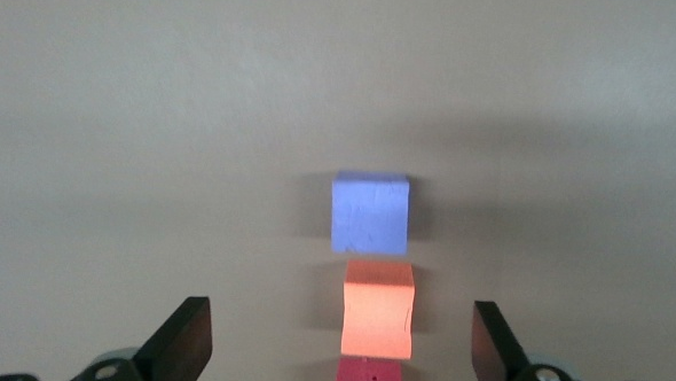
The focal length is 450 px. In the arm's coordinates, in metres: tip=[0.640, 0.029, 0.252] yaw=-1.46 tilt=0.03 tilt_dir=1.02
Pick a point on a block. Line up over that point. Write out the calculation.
Block: pixel (368, 199)
Where the gripper would land: (364, 218)
Gap right in the picture ~ 0.003 m
Gap up in the picture ~ 0.016 m
Picture right, in the arm's axes = (cos(yaw), sin(yaw)) = (cos(-1.46), sin(-1.46)) = (0.111, -0.994)
Picture up, in the arm's axes = (-sin(yaw), cos(yaw)) = (0.994, 0.111)
Move = gap right * picture right + gap up * picture up = 0.003 * (0.111, -0.994) + 0.016 * (0.994, 0.111) = (0.016, -0.001) m
Target = tip + move = (0.640, 0.029) + (0.016, -0.001) = (0.656, 0.028) m
Distance to move = sqrt(0.016**2 + (-0.001)**2) = 0.016 m
Already lined up (within 0.02 m)? 0.016 < 0.02, so yes
